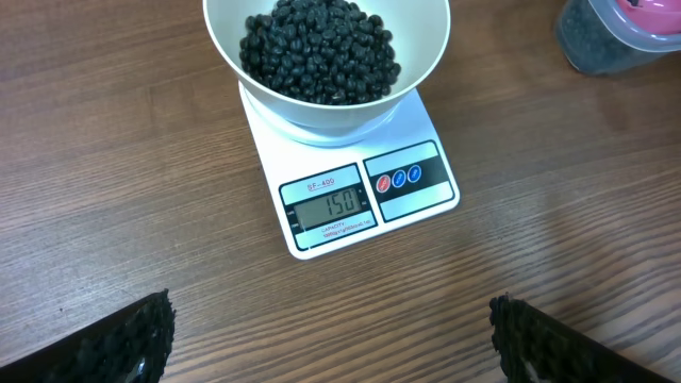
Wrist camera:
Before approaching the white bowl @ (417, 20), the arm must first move 0.061 m to the right and 0.075 m up.
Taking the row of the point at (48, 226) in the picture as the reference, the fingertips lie below it.
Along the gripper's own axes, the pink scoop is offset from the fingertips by 0.285 m to the right, 0.073 m up and 0.268 m forward.
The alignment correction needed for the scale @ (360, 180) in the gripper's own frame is 0.016 m to the right and 0.045 m down.
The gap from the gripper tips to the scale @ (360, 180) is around 0.196 m.
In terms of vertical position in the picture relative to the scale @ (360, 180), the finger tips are further down.
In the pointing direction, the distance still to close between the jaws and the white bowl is 0.237 m.
